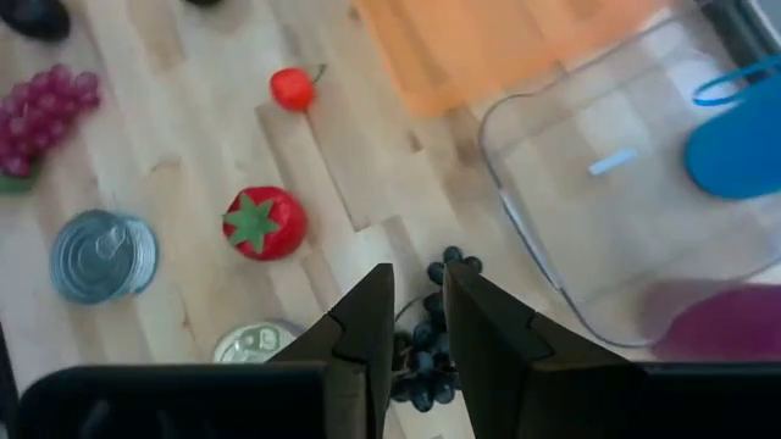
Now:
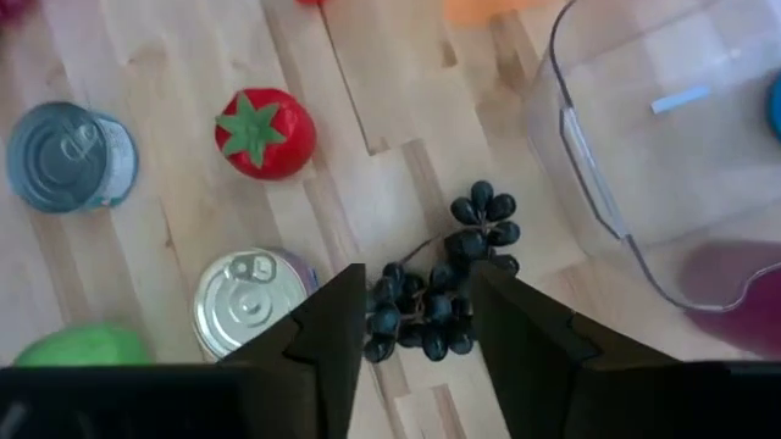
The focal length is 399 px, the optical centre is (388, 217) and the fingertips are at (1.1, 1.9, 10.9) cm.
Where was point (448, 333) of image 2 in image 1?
[432, 385]
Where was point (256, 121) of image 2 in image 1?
[257, 214]
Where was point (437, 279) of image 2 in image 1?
[419, 338]
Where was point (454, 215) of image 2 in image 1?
[430, 278]
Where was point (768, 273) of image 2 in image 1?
[687, 310]
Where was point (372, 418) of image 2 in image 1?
out of view
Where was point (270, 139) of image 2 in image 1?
[268, 229]
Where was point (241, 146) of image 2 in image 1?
[244, 237]
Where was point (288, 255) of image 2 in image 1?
[289, 325]
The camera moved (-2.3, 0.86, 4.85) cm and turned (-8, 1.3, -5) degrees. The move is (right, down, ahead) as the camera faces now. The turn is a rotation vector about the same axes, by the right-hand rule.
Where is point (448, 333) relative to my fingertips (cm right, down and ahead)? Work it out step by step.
Same point in image 1: (432, 385)
Lens distortion: small
Corrected for the turn = (432, 385) rotated by (8, -1.3, 5) degrees = (409, 325)
Disparity in x = 409 − 448 = -39 px
Pixels from centre = 409 − 388 = 21 px
Depth = (focal length × move right − pixels from centre × move ahead) / disparity = (399 × (-2.3) − 21 × 4.85) / (-39) = (-917.7 − 101.85) / (-39) = -1019.55 / (-39) = 26.1 cm
Right of the camera = (x − centre x) × depth / focal length = (448 − 388) × 26.1 / 399 = 3.9 cm
Down from the camera = (y − centre y) × depth / focal length = (333 − 217) × 26.1 / 399 = 7.6 cm
From the fingertips = (right, down, depth) − fingertips = (3.9, 7.6, 26.1) − (1.1, 1.9, 10.9) = (2.8, 5.7, 15.2) cm
Between the fingers? no
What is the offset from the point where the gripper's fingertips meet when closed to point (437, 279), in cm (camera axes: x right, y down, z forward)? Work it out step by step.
Same point in image 1: (419, 338)
Lens distortion: small
Corrected for the turn = (419, 338) rotated by (8, -1.3, 5) degrees = (401, 281)
Disparity in x = 401 − 437 = -36 px
Pixels from centre = 401 − 388 = 13 px
Depth = (focal length × move right − pixels from centre × move ahead) / disparity = (399 × (-2.3) − 13 × 4.85) / (-36) = (-917.7 − 63.05) / (-36) = -980.75 / (-36) = 27.2 cm
Right of the camera = (x − centre x) × depth / focal length = (437 − 388) × 27.2 / 399 = 3.3 cm
Down from the camera = (y − centre y) × depth / focal length = (279 − 217) × 27.2 / 399 = 4.2 cm
From the fingertips = (right, down, depth) − fingertips = (3.3, 4.2, 27.2) − (1.1, 1.9, 10.9) = (2.2, 2.3, 16.3) cm
Between the fingers? no
